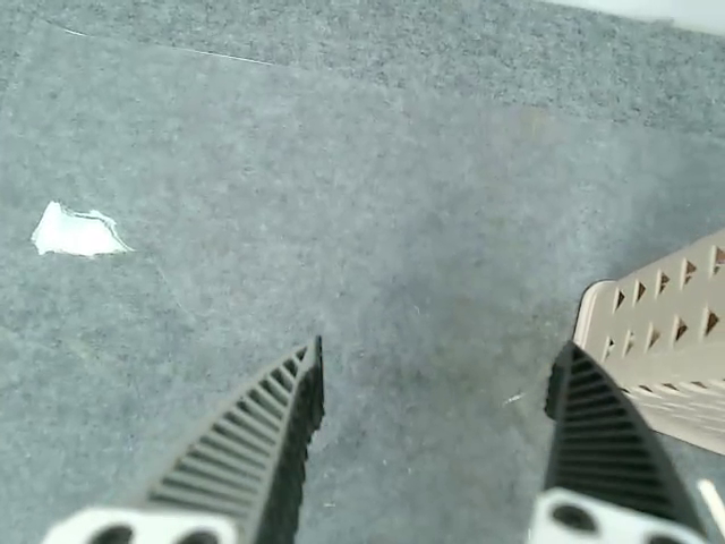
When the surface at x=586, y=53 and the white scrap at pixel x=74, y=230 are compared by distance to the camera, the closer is the white scrap at pixel x=74, y=230.
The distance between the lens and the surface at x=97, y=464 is 23.6 cm.
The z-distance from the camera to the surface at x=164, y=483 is 8.3 cm.
